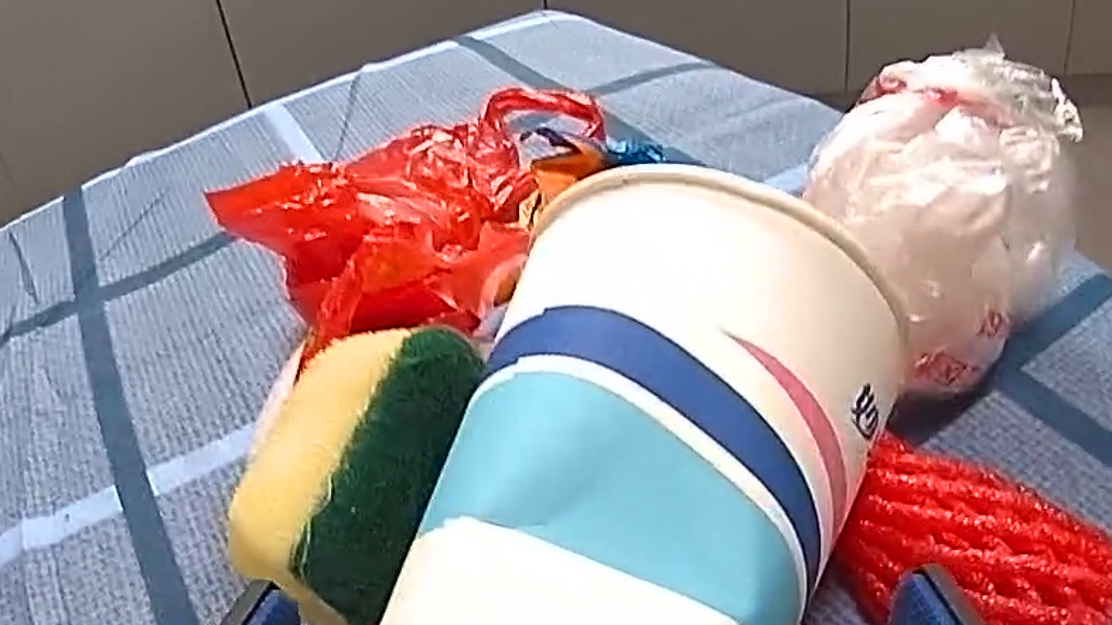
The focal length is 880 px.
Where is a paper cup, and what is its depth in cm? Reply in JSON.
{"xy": [693, 378], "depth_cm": 11.6}
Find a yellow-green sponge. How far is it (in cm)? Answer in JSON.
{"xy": [331, 499], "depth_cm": 12.4}
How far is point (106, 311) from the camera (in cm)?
28.1
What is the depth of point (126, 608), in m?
0.19
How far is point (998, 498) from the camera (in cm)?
15.4
